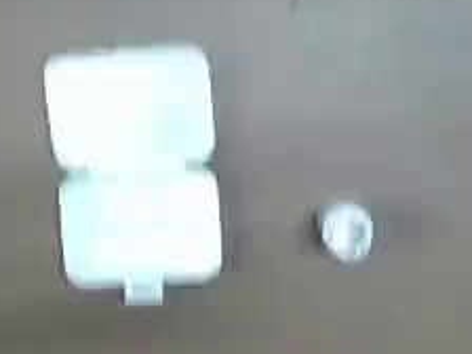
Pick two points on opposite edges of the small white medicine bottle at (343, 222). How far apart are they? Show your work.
Actual size ~ 4.1 cm
Opposite edges: (343, 201), (343, 262)
Size in pixels = 262 - 201 = 61 px
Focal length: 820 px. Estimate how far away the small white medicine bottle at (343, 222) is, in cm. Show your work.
Distance from the camera = focal length * actual size / size in pixels = 820 * 4.1 / 61 = 55.1 cm
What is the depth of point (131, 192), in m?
0.564
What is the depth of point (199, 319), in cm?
60.0
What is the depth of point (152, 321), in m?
0.601
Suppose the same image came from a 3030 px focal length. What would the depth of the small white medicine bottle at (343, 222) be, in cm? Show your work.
Distance from the camera = focal length * actual size / size in pixels = 3030 * 4.1 / 61 = 203.7 cm
